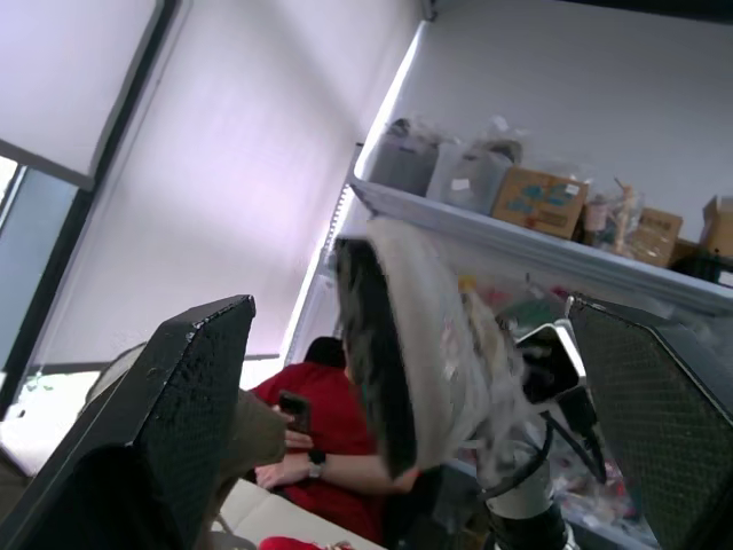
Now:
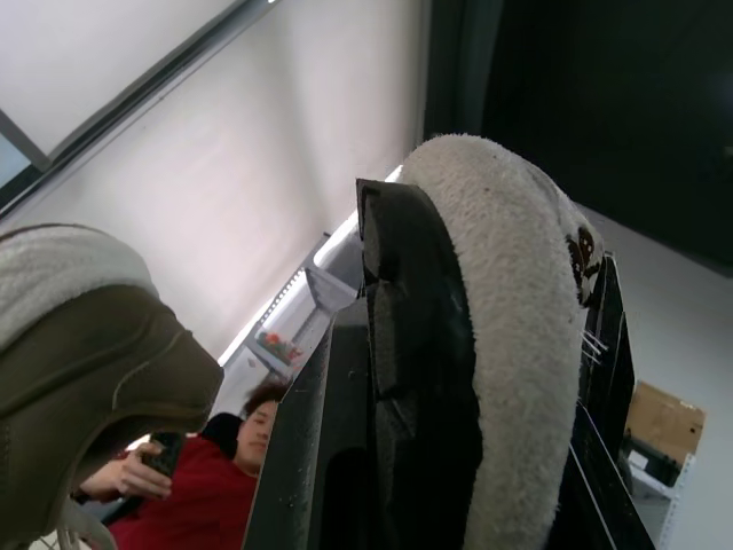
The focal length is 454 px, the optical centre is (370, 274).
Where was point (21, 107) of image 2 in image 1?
[48, 143]
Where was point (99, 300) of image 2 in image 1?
hidden
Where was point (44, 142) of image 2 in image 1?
[80, 165]
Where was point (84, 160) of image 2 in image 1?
[118, 167]
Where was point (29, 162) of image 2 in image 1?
[76, 187]
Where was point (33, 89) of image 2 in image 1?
[50, 123]
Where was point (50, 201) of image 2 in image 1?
[108, 213]
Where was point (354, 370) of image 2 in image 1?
on the gripper
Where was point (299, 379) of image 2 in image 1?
on the gripper
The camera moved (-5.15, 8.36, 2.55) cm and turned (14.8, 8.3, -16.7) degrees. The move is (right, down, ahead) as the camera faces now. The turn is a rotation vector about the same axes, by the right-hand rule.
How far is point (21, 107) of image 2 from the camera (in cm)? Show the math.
Same point in image 1: (48, 143)
Lens distortion: too large to triangulate
Estimated depth ≈ 86.8 cm
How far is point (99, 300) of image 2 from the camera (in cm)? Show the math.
Same point in image 1: hidden, so can't triangulate
Estimated depth ≈ 18.6 cm
